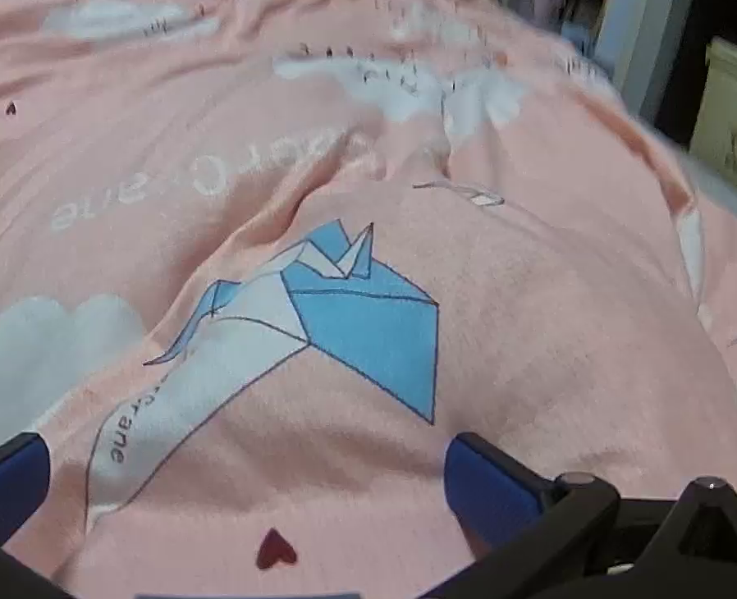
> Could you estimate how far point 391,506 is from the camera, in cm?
About 13.6 cm from the camera.
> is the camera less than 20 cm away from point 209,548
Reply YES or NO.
YES
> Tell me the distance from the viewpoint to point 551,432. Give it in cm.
14.2 cm, roughly.
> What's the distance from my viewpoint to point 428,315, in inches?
Roughly 6.4 in from the viewpoint.
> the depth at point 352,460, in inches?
Roughly 5.6 in from the viewpoint.
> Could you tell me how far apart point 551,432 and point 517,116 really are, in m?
Around 0.316 m.
